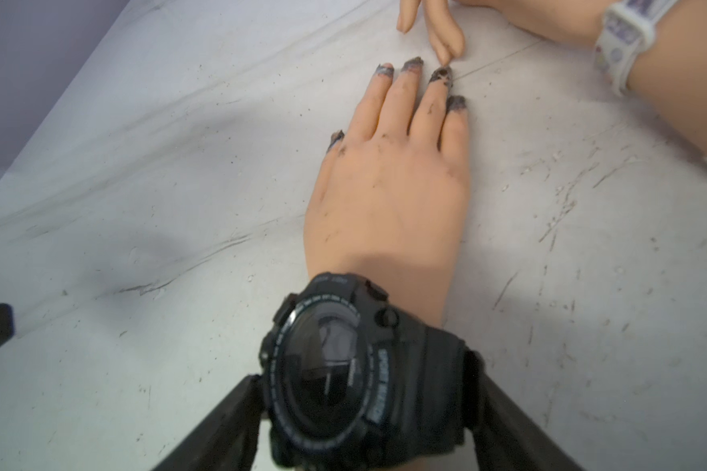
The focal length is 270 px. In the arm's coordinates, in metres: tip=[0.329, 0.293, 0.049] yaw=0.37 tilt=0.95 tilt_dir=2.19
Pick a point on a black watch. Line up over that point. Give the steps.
Black watch: pixel (362, 381)
Where the gripper would land: (363, 388)
Offset right in the image: about 0.008 m
Offset up in the image: about 0.003 m
Image right, in the arm's axes = (cos(yaw), sin(yaw)) = (cos(0.37), sin(0.37)) = (0.932, 0.362)
Image up, in the arm's axes = (-sin(yaw), cos(yaw)) = (-0.362, 0.932)
Move = offset right * image right + offset up * image up = 0.008 * (0.932, 0.362) + 0.003 * (-0.362, 0.932) = (0.006, 0.006) m
Goal = tip + move = (0.329, 0.293) + (0.006, 0.006) = (0.335, 0.299) m
Length of the move = sqrt(0.006^2 + 0.006^2) = 0.008 m
Lined up before the move (within 0.02 m)? 0.008 < 0.02, so yes
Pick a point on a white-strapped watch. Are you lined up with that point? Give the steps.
White-strapped watch: pixel (631, 17)
Where the gripper would land: (363, 388)
Offset right in the image: about 0.104 m
Offset up in the image: about 0.109 m
Image right, in the arm's axes = (cos(yaw), sin(yaw)) = (cos(0.37), sin(0.37)) = (0.932, 0.362)
Image up, in the arm's axes = (-sin(yaw), cos(yaw)) = (-0.362, 0.932)
Move = offset right * image right + offset up * image up = 0.104 * (0.932, 0.362) + 0.109 * (-0.362, 0.932) = (0.057, 0.139) m
Goal = tip + move = (0.329, 0.293) + (0.057, 0.139) = (0.386, 0.432) m
Length of the move = sqrt(0.057^2 + 0.139^2) = 0.150 m
Lined up (within 0.02 m)? 0.150 >= 0.02, so no
